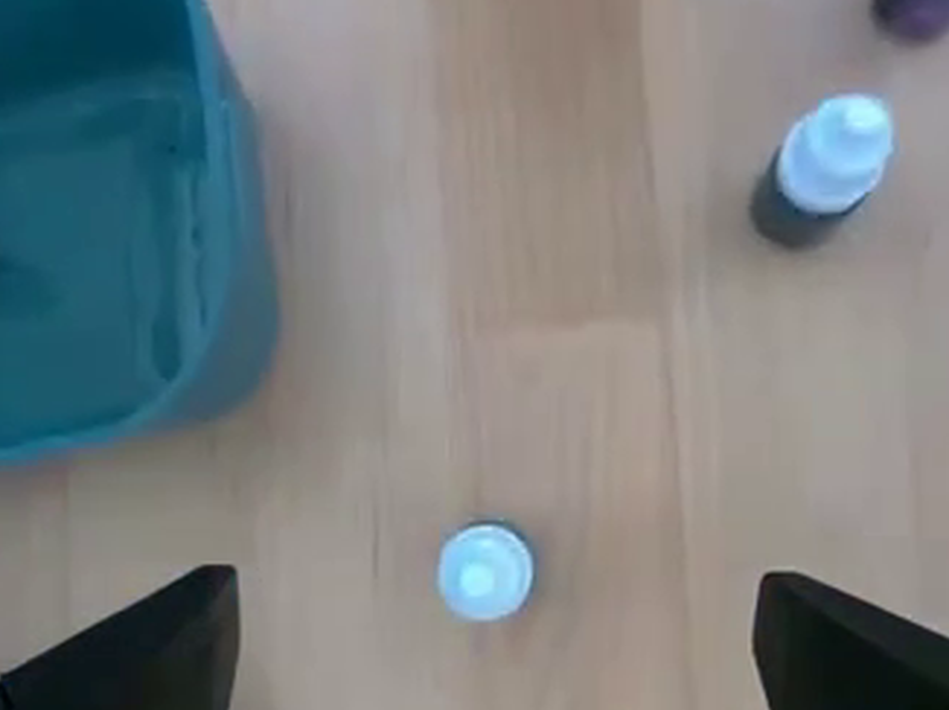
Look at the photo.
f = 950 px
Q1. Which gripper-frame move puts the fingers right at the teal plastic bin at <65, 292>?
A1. Left 9.3 centimetres, up 1.3 centimetres and forward 12.9 centimetres

